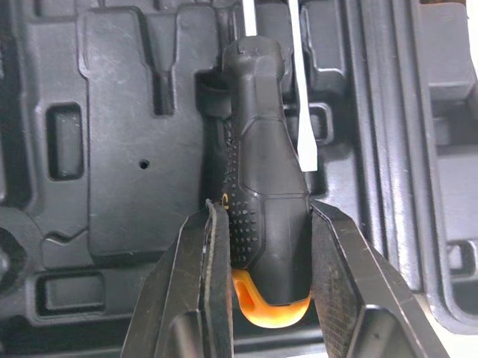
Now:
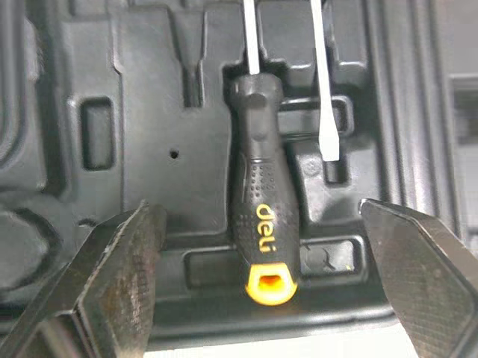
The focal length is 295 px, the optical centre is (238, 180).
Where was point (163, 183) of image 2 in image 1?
[132, 194]
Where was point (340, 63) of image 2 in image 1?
[318, 70]
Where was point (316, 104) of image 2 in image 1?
[294, 112]
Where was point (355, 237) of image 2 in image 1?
hidden
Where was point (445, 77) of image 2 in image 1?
[425, 86]
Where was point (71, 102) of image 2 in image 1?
[37, 108]
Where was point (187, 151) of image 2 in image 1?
[158, 161]
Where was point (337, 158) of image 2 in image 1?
[315, 168]
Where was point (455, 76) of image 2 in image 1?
[436, 84]
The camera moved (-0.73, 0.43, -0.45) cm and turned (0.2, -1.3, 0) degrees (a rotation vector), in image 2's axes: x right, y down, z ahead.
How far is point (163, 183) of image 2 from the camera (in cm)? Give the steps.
Match in image 1: (132, 194)
Lens distortion: small
Corrected for the turn = (132, 194) rotated by (-0.2, 1.3, 0) degrees = (139, 195)
Parallax in x = 139 − 163 = -24 px
Pixels from centre = 139 − 238 = -99 px
Depth = (focal length × move right − pixels from centre × move ahead) ÷ parallax = (295 × (-0.73) − (-99) × (-0.45)) ÷ (-24) = (-215.35 − 44.55) ÷ (-24) = -259.9 ÷ (-24) = 10.8 cm
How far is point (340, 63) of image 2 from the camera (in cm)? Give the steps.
Match in image 1: (318, 70)
Lens distortion: small
Corrected for the turn = (318, 70) rotated by (-0.2, 1.3, 0) degrees = (325, 70)
Parallax in x = 325 − 340 = -15 px
Pixels from centre = 325 − 238 = 87 px
Depth = (focal length × move right − pixels from centre × move ahead) ÷ parallax = (295 × (-0.73) − 87 × (-0.45)) ÷ (-15) = (-215.35 − (-39.15)) ÷ (-15) = -176.2 ÷ (-15) = 11.7 cm
